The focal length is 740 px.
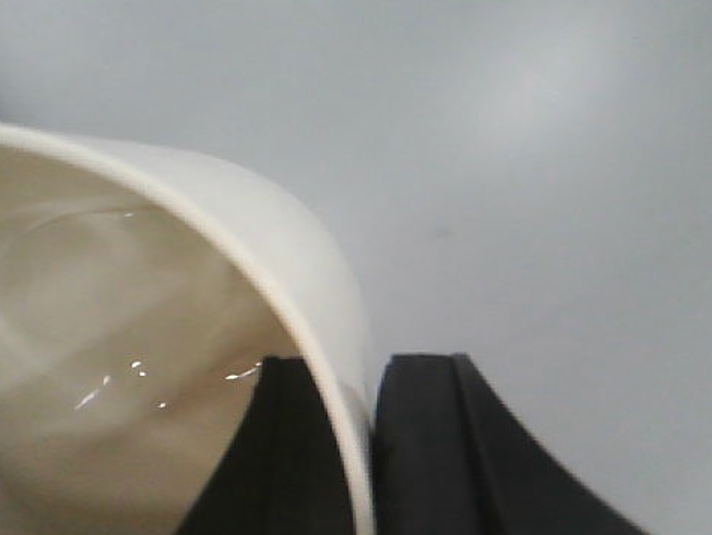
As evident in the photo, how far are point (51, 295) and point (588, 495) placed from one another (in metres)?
0.131

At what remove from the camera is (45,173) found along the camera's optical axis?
0.499ft

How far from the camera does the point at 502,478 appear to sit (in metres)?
0.084

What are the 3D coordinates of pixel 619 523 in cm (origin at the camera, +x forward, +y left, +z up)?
(7.7, -2.6, -2.6)

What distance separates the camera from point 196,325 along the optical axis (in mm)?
181

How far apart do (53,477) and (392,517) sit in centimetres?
11.7

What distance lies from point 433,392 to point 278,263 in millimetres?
29

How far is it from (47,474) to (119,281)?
45 mm

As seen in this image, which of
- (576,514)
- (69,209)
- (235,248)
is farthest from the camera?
(69,209)

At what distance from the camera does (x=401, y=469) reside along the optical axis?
90 mm

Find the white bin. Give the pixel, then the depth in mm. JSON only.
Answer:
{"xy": [111, 367], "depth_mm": 180}

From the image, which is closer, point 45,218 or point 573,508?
point 573,508

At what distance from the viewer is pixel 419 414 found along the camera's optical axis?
9.9 cm

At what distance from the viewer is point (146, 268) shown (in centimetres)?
17.6

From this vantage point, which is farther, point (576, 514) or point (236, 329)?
point (236, 329)

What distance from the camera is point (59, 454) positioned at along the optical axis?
17.5cm

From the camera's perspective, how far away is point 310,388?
106 millimetres

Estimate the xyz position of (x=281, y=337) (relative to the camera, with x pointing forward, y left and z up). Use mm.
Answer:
(176, 17, -16)
